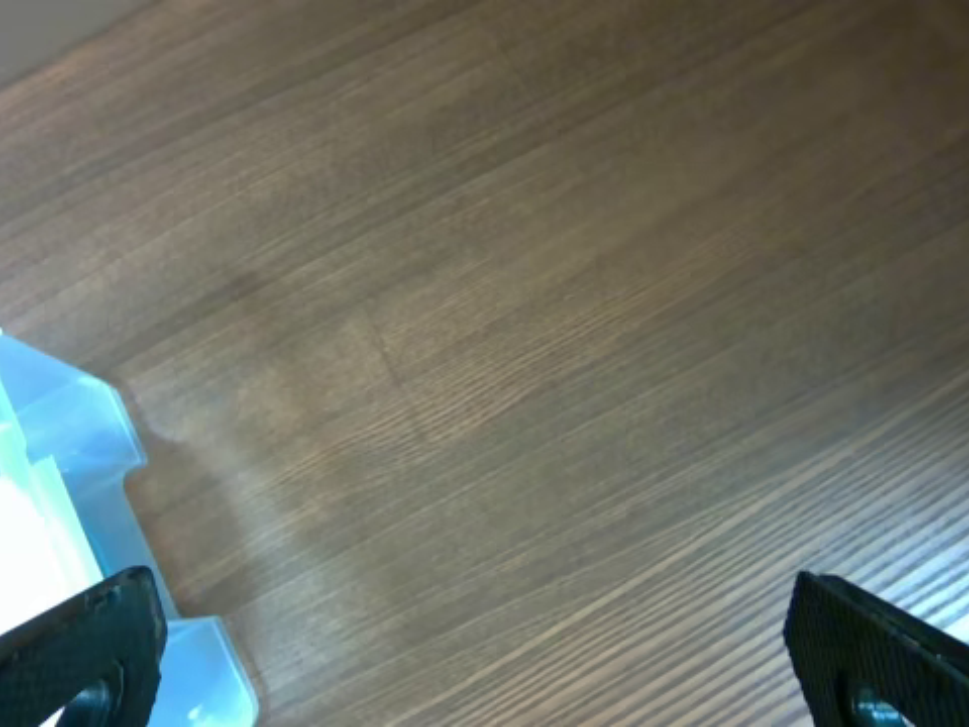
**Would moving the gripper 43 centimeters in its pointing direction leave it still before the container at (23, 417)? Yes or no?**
No

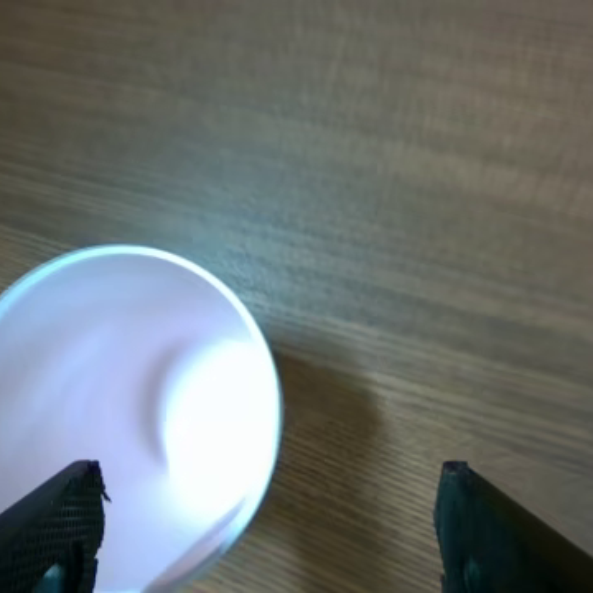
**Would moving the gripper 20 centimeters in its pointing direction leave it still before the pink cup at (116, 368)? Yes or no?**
No

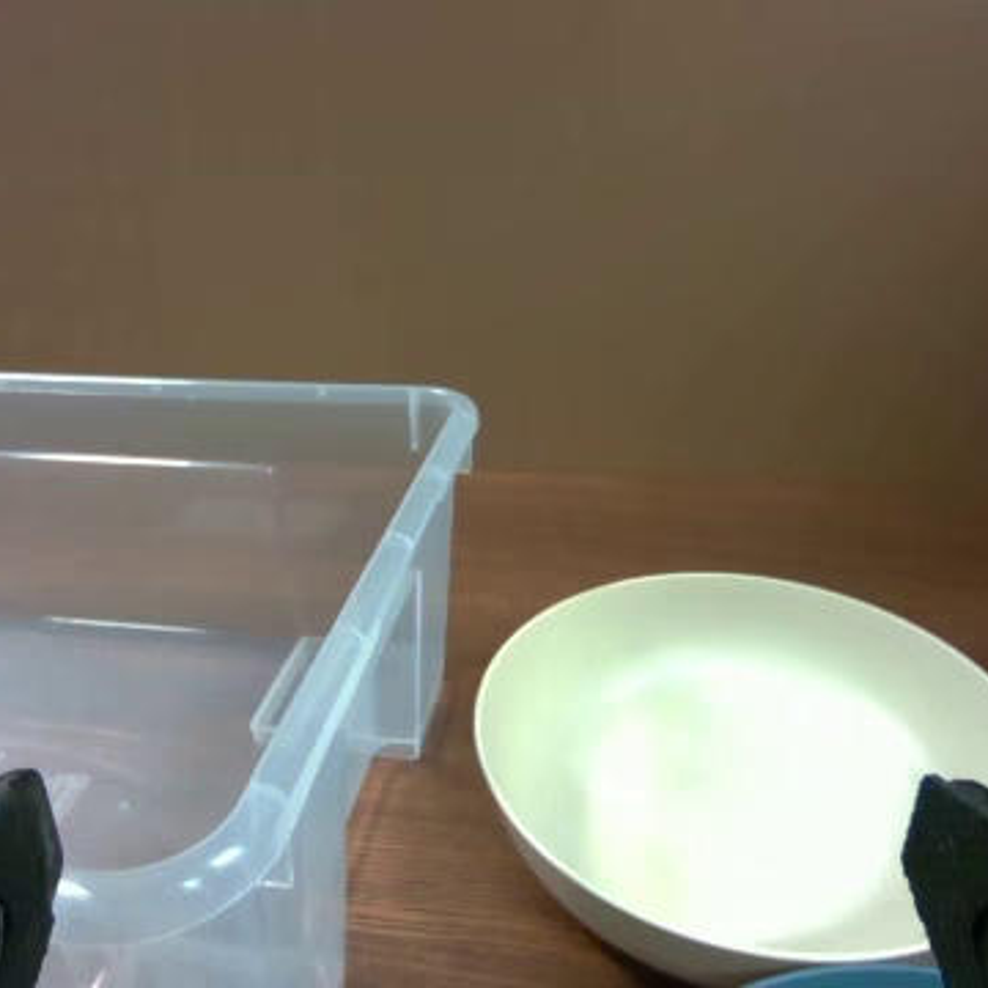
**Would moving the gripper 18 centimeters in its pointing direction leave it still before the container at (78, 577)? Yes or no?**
Yes

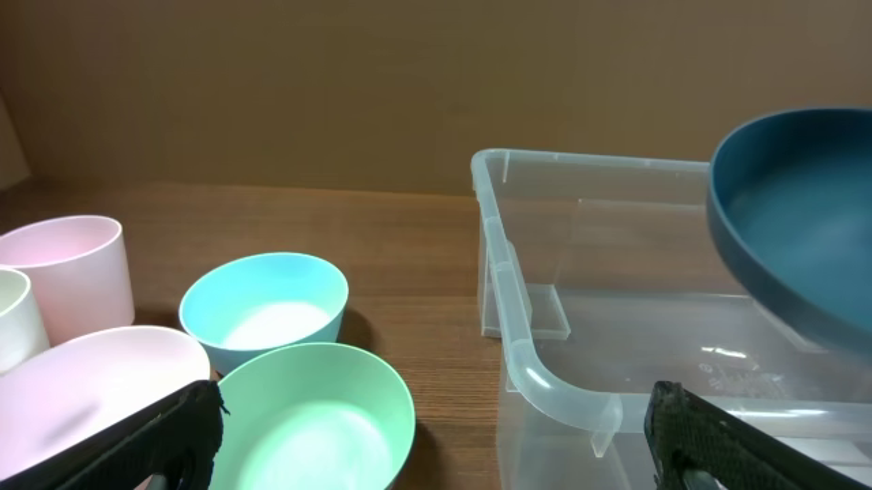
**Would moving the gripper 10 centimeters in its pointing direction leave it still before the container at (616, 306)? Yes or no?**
Yes

